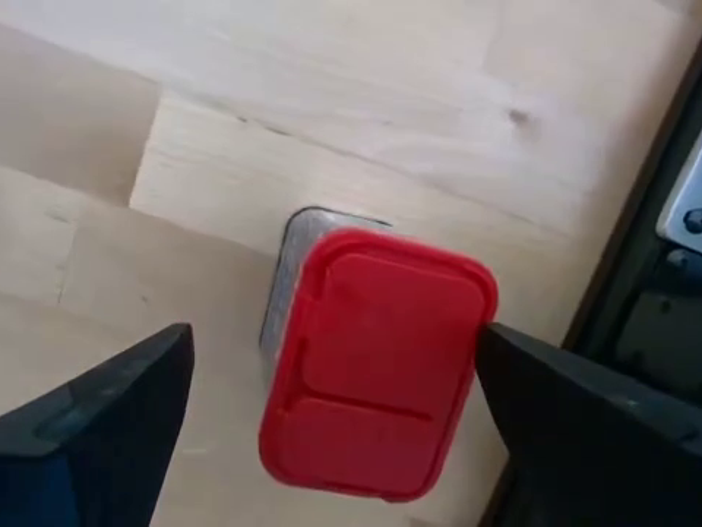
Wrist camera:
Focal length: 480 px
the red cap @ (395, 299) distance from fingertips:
16 millimeters
